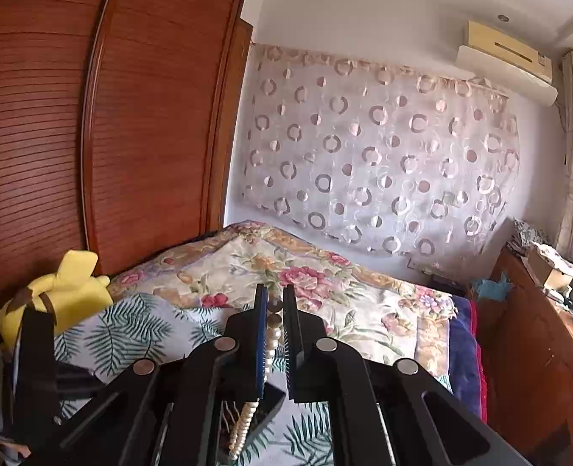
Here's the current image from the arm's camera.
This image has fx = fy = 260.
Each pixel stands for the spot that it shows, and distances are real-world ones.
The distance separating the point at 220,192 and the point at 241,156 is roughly 0.4 m.
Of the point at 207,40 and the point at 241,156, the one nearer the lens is the point at 207,40.
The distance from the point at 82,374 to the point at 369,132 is 2.0 m.
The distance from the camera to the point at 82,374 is 0.2 m.
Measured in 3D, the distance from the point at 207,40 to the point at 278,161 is 1.3 m.
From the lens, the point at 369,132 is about 1.8 m away.
